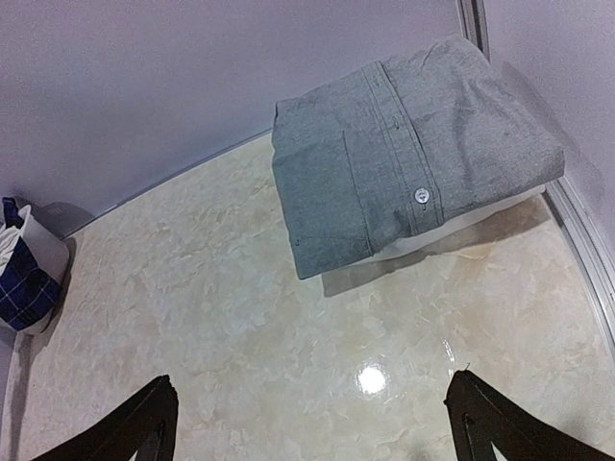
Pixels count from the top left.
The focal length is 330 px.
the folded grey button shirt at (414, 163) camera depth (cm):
26.3
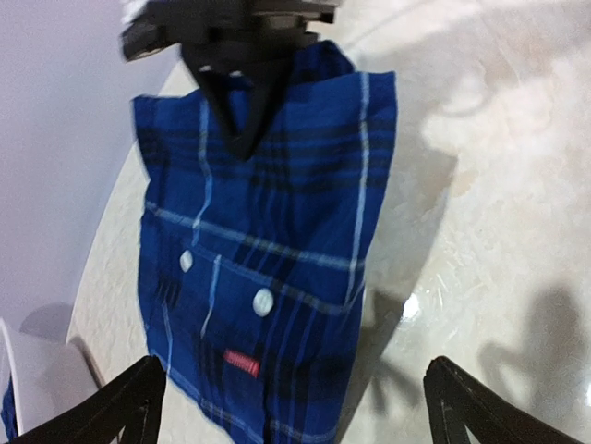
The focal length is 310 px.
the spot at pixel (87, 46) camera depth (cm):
39.0
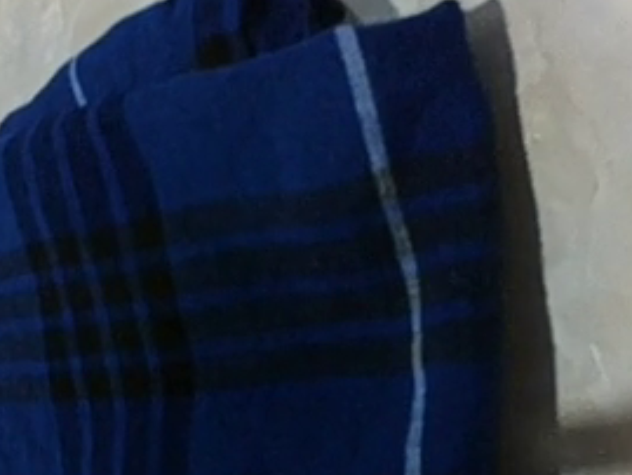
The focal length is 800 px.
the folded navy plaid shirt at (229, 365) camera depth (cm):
13.8
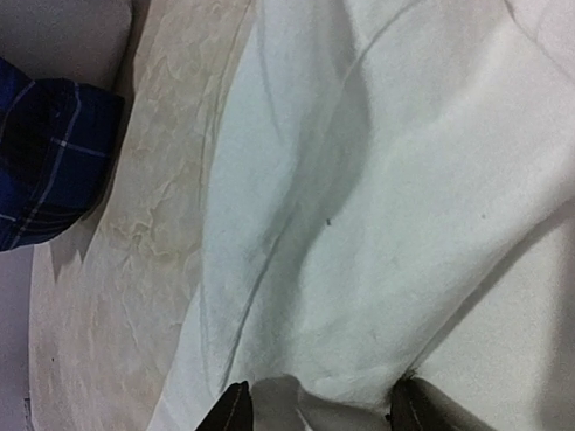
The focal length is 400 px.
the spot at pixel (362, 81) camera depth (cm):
10.7
